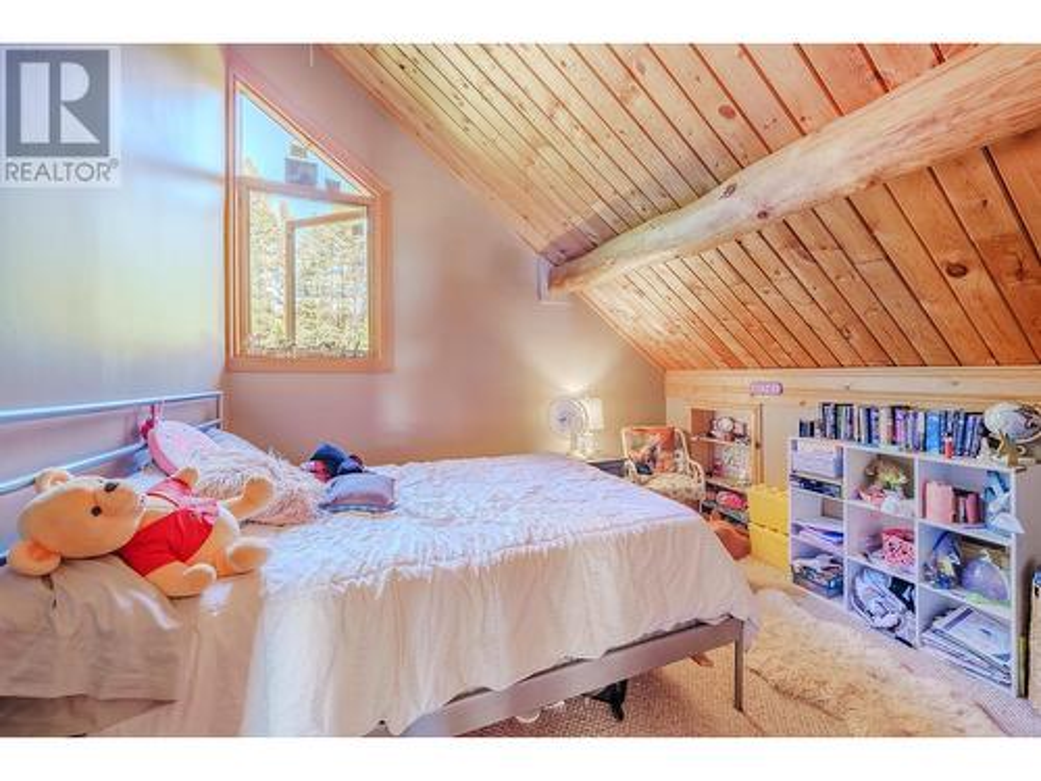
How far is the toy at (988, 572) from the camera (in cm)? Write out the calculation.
Edge pixels: (985, 547), (985, 599)
Real size: about 23.0 cm
Apparent size = 599 - 547 = 52 px
Focal length: about 490 px
Distance from the camera = focal length * real size / apparent size = 490 * 23.0 / 52 = 216.7 cm
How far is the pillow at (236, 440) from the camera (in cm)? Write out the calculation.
Edge pixels: (204, 431), (261, 450)
Real size: about 29.5 cm
Apparent size = sqrt((261 - 204)^2 + (450 - 431)^2) = 60 px
Distance from the camera = focal length * real size / apparent size = 490 * 29.5 / 60 = 240.9 cm
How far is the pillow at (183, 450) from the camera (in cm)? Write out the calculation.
Edge pixels: (147, 447), (221, 447)
Real size: about 28.3 cm
Apparent size = 221 - 147 = 74 px
Distance from the camera = focal length * real size / apparent size = 490 * 28.3 / 74 = 187.4 cm
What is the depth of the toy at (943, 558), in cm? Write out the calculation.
Edge pixels: (943, 533), (943, 589)
Real size: about 26.8 cm
Apparent size = 589 - 533 = 56 px
Distance from the camera = focal length * real size / apparent size = 490 * 26.8 / 56 = 234.5 cm
